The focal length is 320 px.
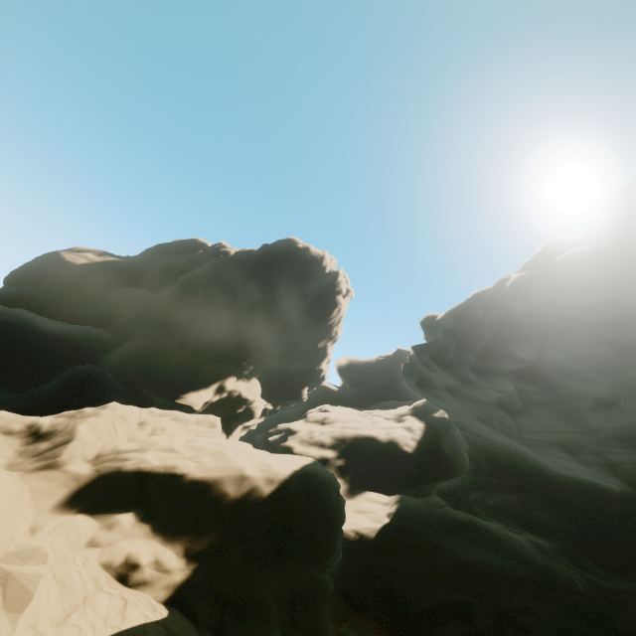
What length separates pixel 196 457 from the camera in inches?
325

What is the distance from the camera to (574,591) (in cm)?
1454

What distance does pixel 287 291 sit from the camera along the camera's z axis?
38250 millimetres

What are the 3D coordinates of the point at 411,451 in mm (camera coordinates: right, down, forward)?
(8444, 12018, 28594)

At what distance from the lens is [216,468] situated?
7934 mm

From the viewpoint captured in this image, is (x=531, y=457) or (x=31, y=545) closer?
(x=31, y=545)

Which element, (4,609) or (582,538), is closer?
(4,609)

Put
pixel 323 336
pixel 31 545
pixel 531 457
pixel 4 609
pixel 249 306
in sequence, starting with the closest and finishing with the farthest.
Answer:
pixel 4 609 < pixel 31 545 < pixel 531 457 < pixel 249 306 < pixel 323 336

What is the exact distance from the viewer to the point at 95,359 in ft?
93.2

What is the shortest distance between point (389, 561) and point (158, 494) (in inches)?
624

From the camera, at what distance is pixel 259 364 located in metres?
36.0

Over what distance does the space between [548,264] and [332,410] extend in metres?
35.6

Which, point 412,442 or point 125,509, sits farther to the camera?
point 412,442

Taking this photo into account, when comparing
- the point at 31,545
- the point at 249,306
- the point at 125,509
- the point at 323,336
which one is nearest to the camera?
the point at 31,545

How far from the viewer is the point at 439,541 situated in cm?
1820

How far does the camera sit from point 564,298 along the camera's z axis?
778 cm

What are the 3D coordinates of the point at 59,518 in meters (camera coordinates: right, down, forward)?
(-5.07, 3.92, 6.23)

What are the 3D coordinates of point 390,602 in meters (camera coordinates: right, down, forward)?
(3.66, 14.45, 16.14)

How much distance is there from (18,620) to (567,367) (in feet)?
40.1

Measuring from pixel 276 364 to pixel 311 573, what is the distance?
37658 millimetres

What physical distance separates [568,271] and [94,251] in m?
52.5

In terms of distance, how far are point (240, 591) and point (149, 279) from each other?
43.4 meters

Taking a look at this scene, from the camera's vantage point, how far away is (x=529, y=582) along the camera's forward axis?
15.1m
